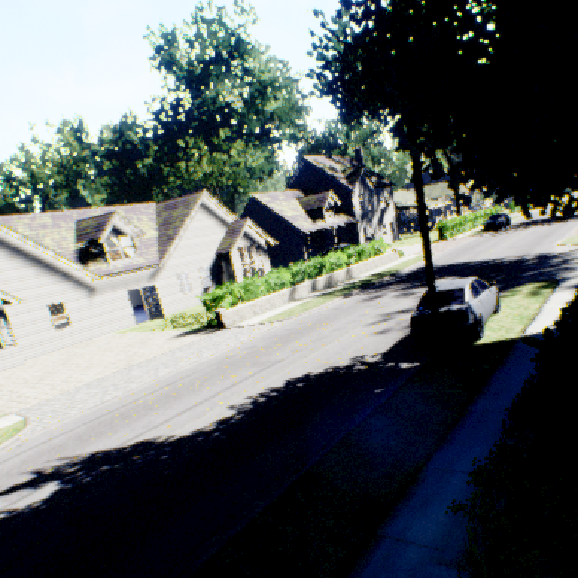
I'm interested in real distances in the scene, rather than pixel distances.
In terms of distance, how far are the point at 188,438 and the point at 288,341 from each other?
7.93 meters

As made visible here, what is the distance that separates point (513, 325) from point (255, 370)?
824 cm

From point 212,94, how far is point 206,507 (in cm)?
7078

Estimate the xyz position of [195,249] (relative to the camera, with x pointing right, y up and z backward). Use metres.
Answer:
(-6.58, 2.68, -36.09)

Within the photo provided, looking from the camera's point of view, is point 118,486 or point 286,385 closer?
point 118,486

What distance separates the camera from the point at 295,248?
4773 centimetres

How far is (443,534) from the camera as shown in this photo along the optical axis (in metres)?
5.62

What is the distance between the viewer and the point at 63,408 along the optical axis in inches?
608

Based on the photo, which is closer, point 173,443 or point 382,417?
point 382,417

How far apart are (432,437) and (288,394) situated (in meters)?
5.03

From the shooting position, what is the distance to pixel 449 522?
5.82 meters

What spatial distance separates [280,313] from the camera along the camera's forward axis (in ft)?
80.5

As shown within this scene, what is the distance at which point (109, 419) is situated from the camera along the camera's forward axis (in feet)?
44.3

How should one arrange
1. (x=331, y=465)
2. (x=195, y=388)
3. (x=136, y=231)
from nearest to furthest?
(x=331, y=465) < (x=195, y=388) < (x=136, y=231)

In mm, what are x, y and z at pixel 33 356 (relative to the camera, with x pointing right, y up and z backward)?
(-13496, -3760, -26721)

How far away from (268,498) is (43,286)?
2416 centimetres

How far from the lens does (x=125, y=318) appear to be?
1226 inches

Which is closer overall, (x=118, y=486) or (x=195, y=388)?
(x=118, y=486)

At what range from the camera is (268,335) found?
65.9 feet

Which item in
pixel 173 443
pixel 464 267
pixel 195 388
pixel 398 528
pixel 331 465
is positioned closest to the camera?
pixel 398 528

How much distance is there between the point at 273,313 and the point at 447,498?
19.0 meters

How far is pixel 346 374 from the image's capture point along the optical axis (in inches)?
515

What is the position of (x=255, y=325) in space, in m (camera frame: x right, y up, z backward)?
(-1.53, -1.80, -22.91)
